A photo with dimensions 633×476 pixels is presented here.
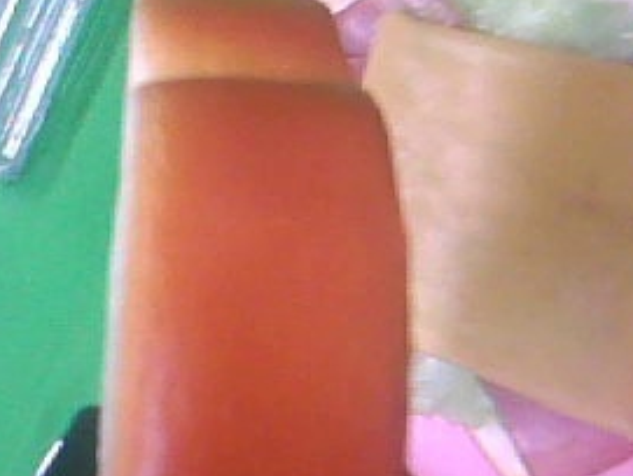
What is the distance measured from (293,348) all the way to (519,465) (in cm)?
22.5

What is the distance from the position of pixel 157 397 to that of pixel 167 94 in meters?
0.021

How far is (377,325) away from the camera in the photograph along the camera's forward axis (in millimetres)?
72

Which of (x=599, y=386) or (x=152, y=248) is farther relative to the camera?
(x=599, y=386)

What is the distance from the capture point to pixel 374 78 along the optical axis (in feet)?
0.954

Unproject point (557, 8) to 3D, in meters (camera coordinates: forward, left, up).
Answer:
(0.286, -0.058, 0.055)

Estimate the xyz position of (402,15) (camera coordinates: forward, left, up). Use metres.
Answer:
(0.292, -0.021, 0.056)

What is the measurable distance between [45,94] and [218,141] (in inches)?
12.21

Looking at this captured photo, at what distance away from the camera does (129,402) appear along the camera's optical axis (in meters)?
0.070

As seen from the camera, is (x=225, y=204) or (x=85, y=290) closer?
(x=225, y=204)

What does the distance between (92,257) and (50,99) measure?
54 millimetres

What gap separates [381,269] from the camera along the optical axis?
73 mm

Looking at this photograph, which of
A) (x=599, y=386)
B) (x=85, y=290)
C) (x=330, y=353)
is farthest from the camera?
(x=85, y=290)

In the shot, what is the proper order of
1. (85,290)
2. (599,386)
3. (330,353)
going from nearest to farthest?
(330,353) < (599,386) < (85,290)

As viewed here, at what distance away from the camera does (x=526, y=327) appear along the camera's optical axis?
27.8 cm

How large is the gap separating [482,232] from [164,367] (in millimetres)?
218

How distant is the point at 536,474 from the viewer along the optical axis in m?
0.281

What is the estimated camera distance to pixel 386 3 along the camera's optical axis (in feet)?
0.966

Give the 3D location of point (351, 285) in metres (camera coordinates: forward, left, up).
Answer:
(0.071, -0.002, -0.003)

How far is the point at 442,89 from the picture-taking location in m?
0.285

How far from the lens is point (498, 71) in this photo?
0.922 feet

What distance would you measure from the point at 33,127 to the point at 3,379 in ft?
0.273
